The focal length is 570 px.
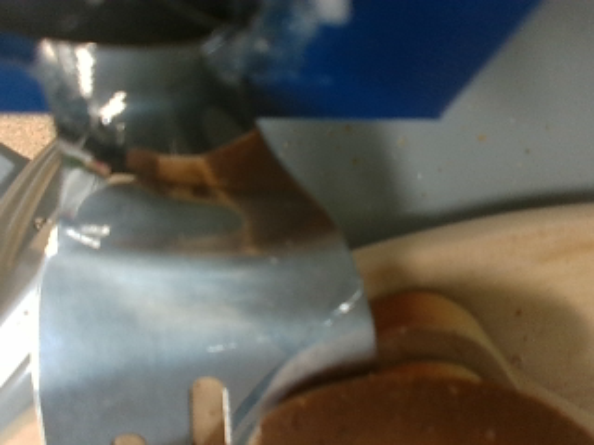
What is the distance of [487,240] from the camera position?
0.304 ft

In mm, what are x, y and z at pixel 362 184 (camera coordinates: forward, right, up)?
(107, 11, 7)

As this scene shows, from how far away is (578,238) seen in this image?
0.305 ft

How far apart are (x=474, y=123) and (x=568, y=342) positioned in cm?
4.2

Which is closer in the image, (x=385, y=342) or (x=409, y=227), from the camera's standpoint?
(x=385, y=342)

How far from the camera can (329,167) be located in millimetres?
105

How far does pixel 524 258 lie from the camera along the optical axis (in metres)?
0.094

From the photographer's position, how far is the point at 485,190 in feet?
0.352

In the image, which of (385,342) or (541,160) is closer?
(385,342)

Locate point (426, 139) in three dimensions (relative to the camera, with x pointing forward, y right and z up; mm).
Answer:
(104, 22, 15)

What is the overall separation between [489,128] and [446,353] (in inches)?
1.74

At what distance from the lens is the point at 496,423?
2.87 inches

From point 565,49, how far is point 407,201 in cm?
3.8

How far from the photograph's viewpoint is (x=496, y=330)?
9.7 centimetres

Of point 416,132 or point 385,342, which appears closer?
point 385,342

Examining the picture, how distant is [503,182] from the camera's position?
0.351 feet

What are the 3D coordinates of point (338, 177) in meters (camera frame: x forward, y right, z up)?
(0.106, 0.006, 0.008)

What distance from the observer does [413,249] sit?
9.5 cm
